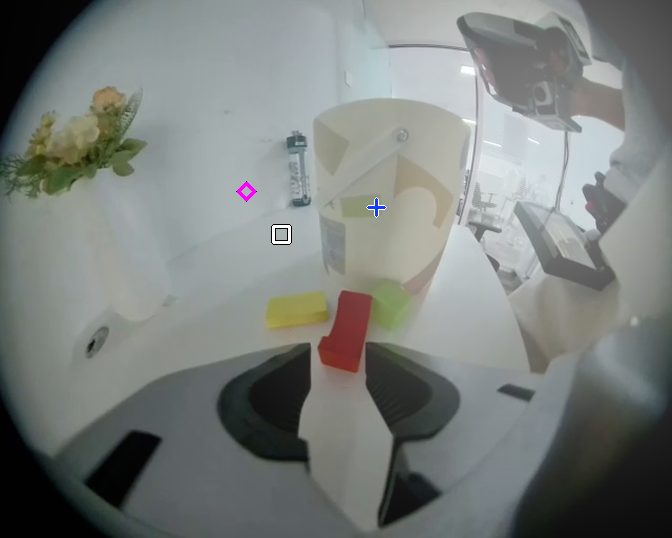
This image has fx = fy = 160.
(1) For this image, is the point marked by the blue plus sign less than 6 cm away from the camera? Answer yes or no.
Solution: No.
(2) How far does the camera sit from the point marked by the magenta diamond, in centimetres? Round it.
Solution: It's roughly 39 cm from the lens.
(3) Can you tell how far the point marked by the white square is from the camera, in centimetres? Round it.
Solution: It's about 34 cm away.
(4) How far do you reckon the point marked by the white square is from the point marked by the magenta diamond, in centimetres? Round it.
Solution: I'd say 20 cm.
